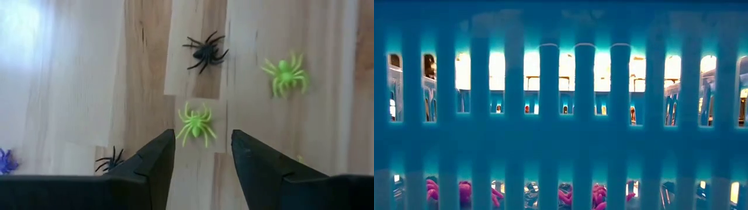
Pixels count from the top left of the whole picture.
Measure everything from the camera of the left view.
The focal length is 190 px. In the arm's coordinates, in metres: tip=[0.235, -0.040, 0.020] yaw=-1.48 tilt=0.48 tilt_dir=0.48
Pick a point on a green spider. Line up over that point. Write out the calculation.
Green spider: at (196, 123)
Where the gripper would land: (210, 136)
Offset right in the image ≈ -0.010 m
Offset up in the image ≈ 0.009 m
Image right, in the arm's axes = (cos(yaw), sin(yaw)) = (cos(-1.48), sin(-1.48)) = (0.091, -0.996)
Image up, in the arm's axes = (-sin(yaw), cos(yaw)) = (0.996, 0.091)
Move = offset right * image right + offset up * image up = -0.010 * (0.091, -0.996) + 0.009 * (0.996, 0.091) = (0.008, 0.011) m
New position = tip + move = (0.235, -0.040) + (0.008, 0.011) = (0.243, -0.029) m
Length of the move = sqrt(0.008^2 + 0.011^2) = 0.014 m
Lined up to begin with (within 0.02 m)? 0.014 < 0.02, so yes
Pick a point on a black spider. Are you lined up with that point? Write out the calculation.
Black spider: at (204, 54)
Where the gripper would land: (210, 136)
Offset right in the image ≈ -0.003 m
Offset up in the image ≈ 0.060 m
Image right, in the arm's axes = (cos(yaw), sin(yaw)) = (cos(-1.48), sin(-1.48)) = (0.091, -0.996)
Image up, in the arm's axes = (-sin(yaw), cos(yaw)) = (0.996, 0.091)
Move = offset right * image right + offset up * image up = -0.003 * (0.091, -0.996) + 0.060 * (0.996, 0.091) = (0.059, 0.008) m
New position = tip + move = (0.235, -0.040) + (0.059, 0.008) = (0.294, -0.032) m
Length of the move = sqrt(0.059^2 + 0.008^2) = 0.060 m
Lined up (within 0.02 m)? 0.060 >= 0.02, so no
